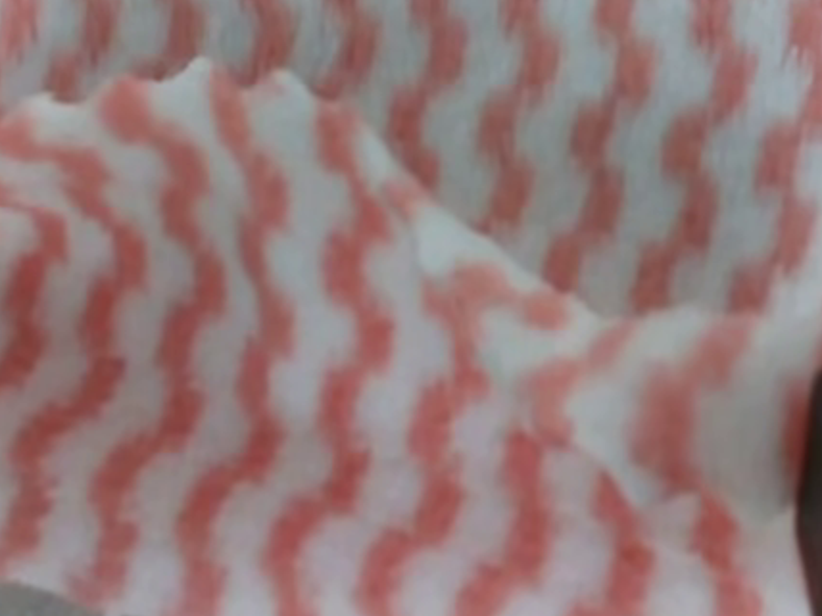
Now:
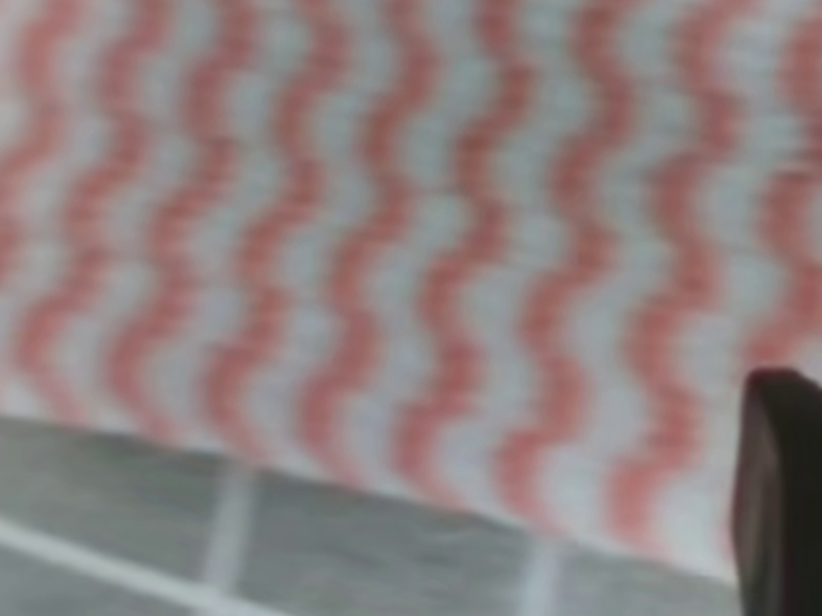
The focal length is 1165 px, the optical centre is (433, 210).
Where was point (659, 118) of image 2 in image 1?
[548, 235]
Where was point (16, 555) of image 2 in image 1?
out of view
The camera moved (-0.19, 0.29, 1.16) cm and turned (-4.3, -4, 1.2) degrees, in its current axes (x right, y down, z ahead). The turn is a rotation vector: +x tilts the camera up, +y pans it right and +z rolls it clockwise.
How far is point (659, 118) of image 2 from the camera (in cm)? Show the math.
Match in image 1: (548, 235)
Lens distortion: small
Without the rotation = (548, 235) rotated by (4.3, 4, -1.2) degrees = (631, 144)
Shift in x = 631 - 659 = -28 px
Pixels from centre = 631 - 433 = 198 px
Depth = (focal length * move right - pixels from centre * move ahead) / shift = (1165 * (-0.19) - 198 * 1.16) / (-28) = (-221.35 - 229.68) / (-28) = -451.03 / (-28) = 16.1 cm
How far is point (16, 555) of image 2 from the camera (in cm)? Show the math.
Match in image 1: out of view, so can't triangulate
Depth ≈ 18.2 cm
